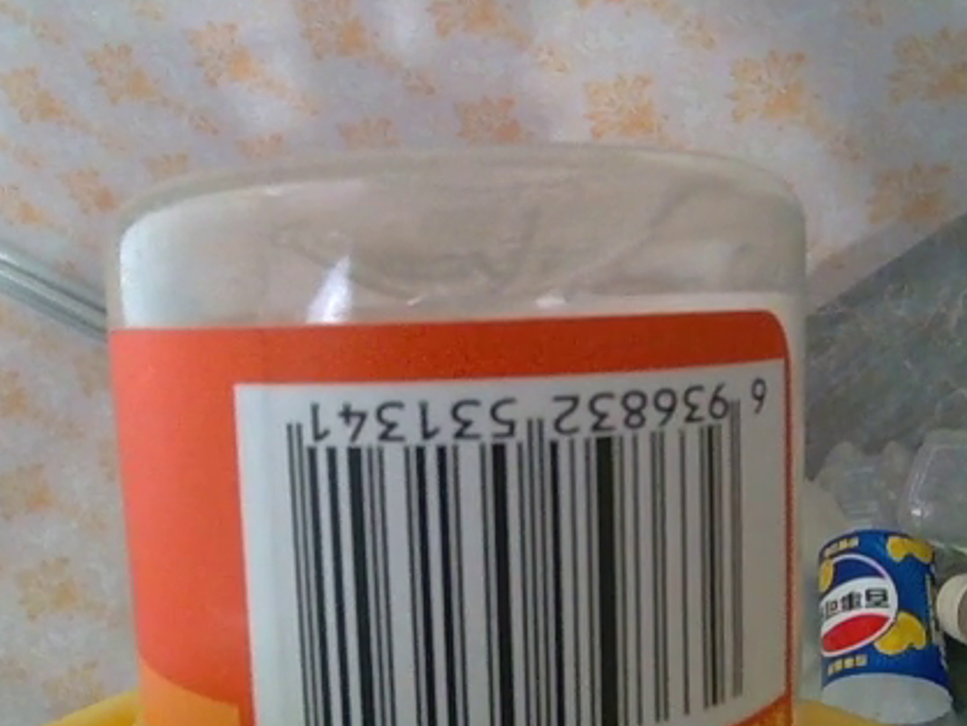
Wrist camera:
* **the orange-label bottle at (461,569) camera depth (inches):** 2.2
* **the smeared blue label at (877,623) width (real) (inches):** 2.0
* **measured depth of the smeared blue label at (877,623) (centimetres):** 42.1
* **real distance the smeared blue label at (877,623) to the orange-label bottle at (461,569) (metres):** 0.418
